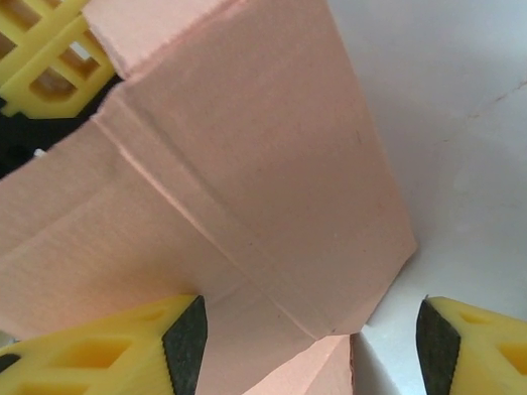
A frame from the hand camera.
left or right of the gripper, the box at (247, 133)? Left.
